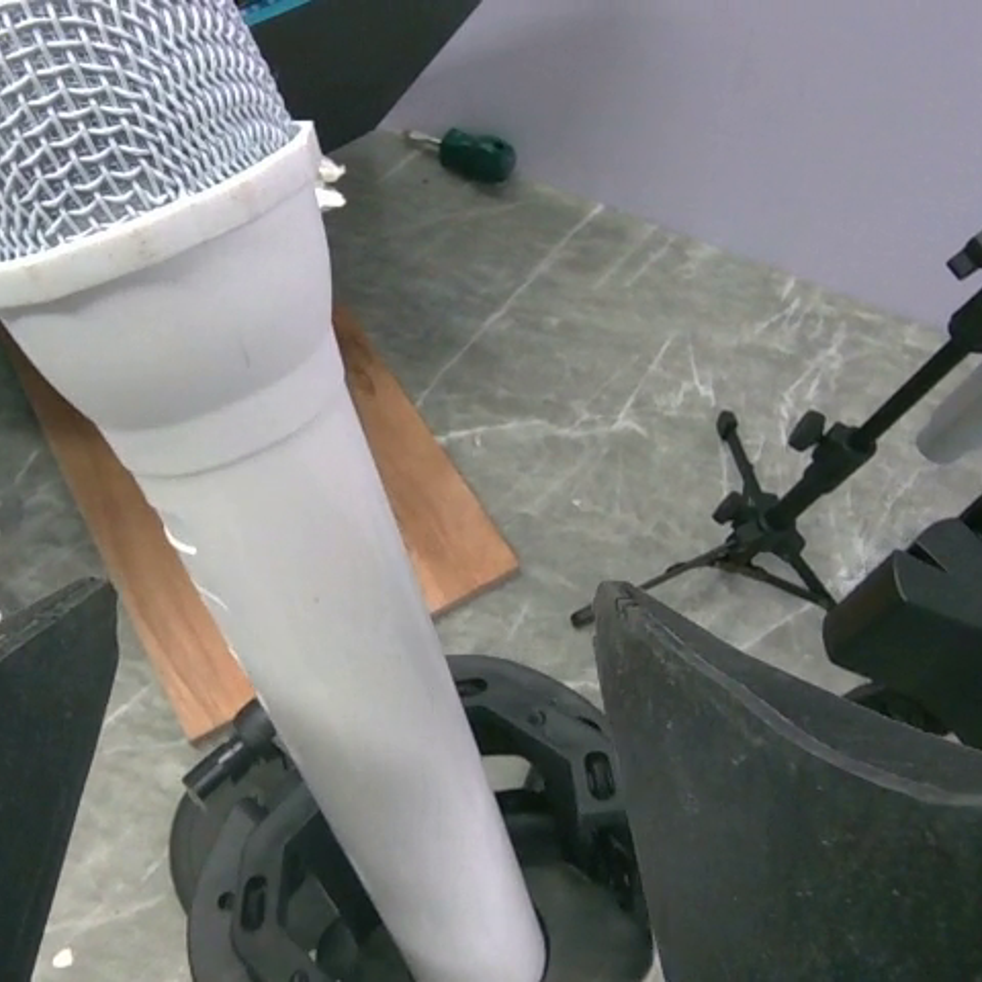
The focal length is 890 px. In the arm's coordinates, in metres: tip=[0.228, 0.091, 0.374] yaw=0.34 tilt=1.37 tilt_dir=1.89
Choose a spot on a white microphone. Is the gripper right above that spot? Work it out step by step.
White microphone: pixel (215, 348)
Where the gripper would land: (350, 598)
Gap right in the image ≈ -0.018 m
Gap up in the image ≈ 0.012 m
Image right, in the arm's axes = (cos(yaw), sin(yaw)) = (cos(0.34), sin(0.34)) = (0.943, 0.333)
Image up, in the arm's axes = (-sin(yaw), cos(yaw)) = (-0.333, 0.943)
Move = gap right × image right + gap up × image up = -0.018 × (0.943, 0.333) + 0.012 × (-0.333, 0.943) = (-0.021, 0.005) m
New position = tip + move = (0.228, 0.091) + (-0.021, 0.005) = (0.207, 0.096) m
Length of the move = √((-0.021)² + 0.005²) = 0.022 m
Lined up (within 0.02 m)? 0.022 ≥ 0.02, so no
